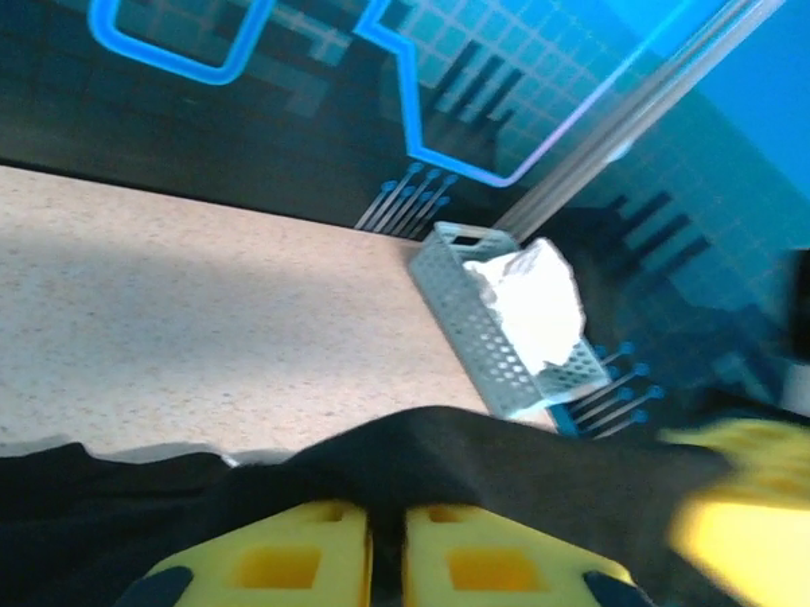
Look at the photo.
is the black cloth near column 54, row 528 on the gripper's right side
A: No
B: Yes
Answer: A
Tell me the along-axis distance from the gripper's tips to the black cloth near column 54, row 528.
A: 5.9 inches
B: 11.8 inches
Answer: A
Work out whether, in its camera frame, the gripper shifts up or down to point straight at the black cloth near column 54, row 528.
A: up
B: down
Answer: B
